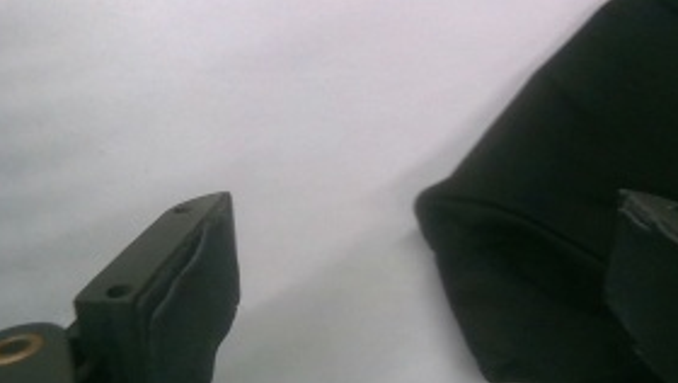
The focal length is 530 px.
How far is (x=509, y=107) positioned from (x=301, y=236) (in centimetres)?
7.6

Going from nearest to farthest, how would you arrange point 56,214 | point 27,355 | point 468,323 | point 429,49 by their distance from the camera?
point 27,355, point 468,323, point 56,214, point 429,49

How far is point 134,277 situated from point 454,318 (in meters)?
0.08

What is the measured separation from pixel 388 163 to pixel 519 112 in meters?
0.04

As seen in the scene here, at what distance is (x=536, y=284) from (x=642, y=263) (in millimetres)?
34

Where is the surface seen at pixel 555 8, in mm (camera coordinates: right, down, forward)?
(78, -66, 185)

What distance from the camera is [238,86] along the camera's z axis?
0.16 meters

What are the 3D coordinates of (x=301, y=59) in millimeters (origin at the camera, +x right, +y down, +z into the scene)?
(-12, -42, 170)

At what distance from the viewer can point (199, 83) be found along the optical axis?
0.16 meters

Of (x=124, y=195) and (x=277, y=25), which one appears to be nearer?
(x=124, y=195)

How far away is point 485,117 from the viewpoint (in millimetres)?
162

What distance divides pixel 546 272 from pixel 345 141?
6.9cm

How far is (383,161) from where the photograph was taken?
154mm

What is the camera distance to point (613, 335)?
10.7cm

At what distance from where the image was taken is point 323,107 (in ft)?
0.53

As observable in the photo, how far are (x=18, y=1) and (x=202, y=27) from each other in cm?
6.0

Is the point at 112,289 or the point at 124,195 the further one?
the point at 124,195

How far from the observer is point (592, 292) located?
0.11m

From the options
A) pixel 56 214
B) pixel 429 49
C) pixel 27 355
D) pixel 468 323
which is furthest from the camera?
pixel 429 49

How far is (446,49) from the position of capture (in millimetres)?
174

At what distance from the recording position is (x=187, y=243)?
0.264ft

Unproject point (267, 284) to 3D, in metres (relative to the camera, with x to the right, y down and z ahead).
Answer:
(-0.018, 0.024, 0.136)

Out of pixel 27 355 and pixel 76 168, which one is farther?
pixel 76 168
